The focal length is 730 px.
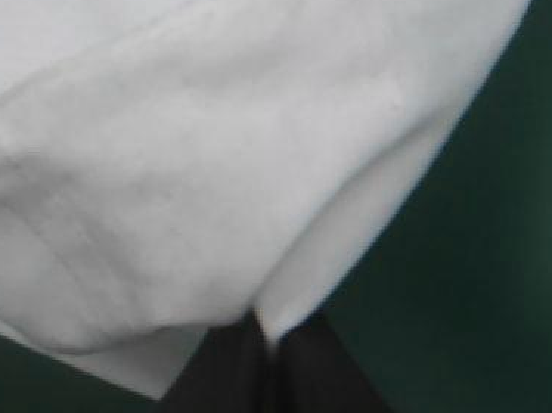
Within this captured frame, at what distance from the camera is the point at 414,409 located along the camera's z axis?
237mm

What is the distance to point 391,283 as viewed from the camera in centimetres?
24.4

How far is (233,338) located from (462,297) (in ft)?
0.488

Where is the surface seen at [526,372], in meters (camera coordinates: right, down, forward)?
(0.075, 0.050, 0.226)

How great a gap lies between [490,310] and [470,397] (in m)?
0.027

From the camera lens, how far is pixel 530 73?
23.6 cm

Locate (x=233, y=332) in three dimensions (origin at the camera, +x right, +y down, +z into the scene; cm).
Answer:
(-0.6, 1.8, 10.4)

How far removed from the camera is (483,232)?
0.773 feet

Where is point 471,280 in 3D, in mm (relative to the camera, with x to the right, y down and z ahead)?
(62, 23, 235)

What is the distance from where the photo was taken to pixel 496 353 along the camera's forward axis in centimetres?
23.0

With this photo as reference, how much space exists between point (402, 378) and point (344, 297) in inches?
1.23

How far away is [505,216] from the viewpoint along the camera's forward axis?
0.767ft

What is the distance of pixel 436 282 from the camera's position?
0.239 meters

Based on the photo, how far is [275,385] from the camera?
0.349 feet

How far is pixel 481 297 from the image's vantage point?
233 mm

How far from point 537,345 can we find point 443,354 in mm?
28
